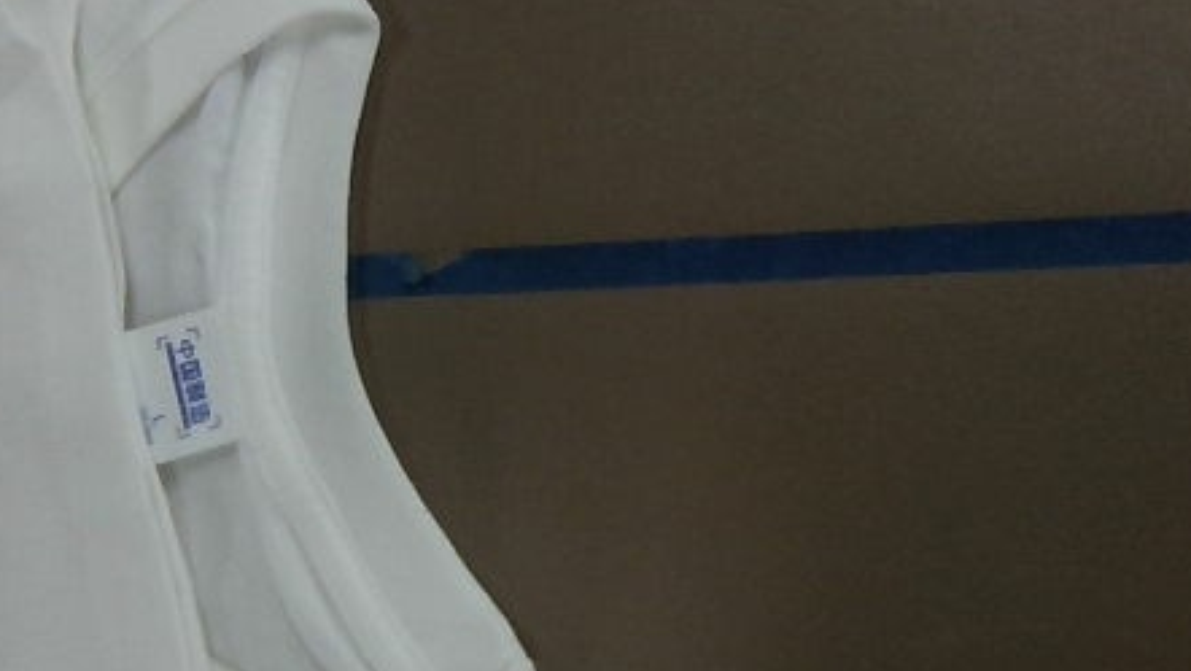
the small blue-printed neck label actual length: 3.1 cm.
gripper opening for the small blue-printed neck label: 2.1 cm.
estimated 3D distance, the small blue-printed neck label at <171, 354> to the T-shirt at <179, 650>: 6.4 cm.
